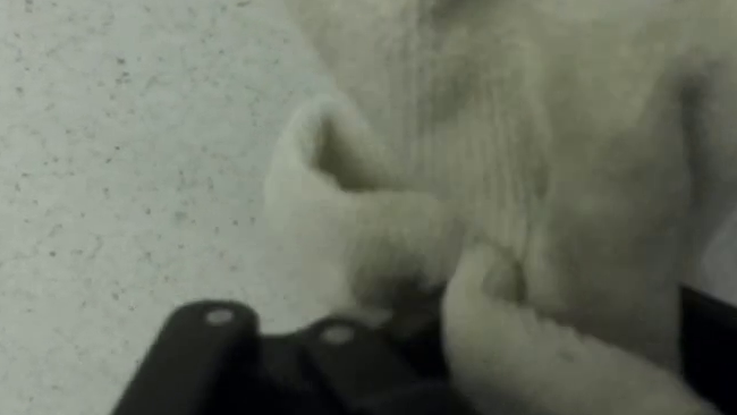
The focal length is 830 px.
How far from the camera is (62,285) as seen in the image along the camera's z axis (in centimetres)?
27.9

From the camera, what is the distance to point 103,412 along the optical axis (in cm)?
30.4

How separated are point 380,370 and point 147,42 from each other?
0.16 meters

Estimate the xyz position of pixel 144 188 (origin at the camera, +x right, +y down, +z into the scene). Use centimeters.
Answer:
(-7.0, -0.6, 26.2)

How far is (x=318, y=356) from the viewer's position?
0.392 feet

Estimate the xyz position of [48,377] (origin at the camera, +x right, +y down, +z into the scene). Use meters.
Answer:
(-0.113, 0.060, 0.297)

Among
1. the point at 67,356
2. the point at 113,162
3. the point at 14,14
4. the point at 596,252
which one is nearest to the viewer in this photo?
the point at 596,252

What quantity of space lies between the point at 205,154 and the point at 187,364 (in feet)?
0.49

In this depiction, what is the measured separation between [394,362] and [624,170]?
0.155 feet

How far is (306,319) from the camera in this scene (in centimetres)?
28.1

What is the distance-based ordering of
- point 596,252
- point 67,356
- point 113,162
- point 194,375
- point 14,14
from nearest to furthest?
point 194,375, point 596,252, point 14,14, point 113,162, point 67,356

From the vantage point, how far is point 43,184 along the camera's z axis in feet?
0.86

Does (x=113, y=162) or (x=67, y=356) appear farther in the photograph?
(x=67, y=356)

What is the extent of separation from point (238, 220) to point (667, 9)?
0.17 meters

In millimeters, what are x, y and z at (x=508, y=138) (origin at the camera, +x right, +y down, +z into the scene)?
(23, -12, 139)

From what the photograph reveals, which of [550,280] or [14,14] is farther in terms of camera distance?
[14,14]

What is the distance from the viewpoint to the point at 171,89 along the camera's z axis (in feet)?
0.81

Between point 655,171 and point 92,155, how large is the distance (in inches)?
7.17

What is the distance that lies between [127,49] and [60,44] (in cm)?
1.9

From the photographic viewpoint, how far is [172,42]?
0.24 m

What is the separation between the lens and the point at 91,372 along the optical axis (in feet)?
0.97

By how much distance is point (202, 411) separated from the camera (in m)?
0.10
